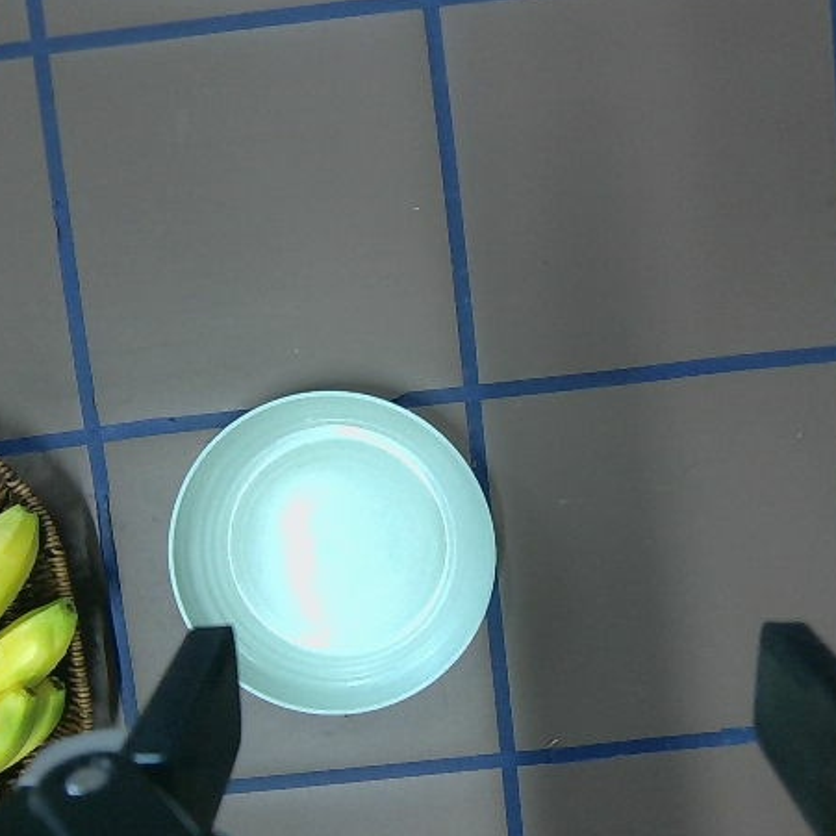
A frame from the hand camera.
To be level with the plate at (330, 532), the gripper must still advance 36.1 cm.
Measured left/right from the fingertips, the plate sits 8.3 cm left.
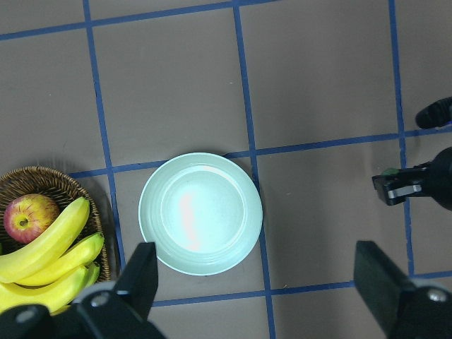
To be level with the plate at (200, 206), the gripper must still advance 36.3 cm.
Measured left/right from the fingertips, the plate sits 7.1 cm left.
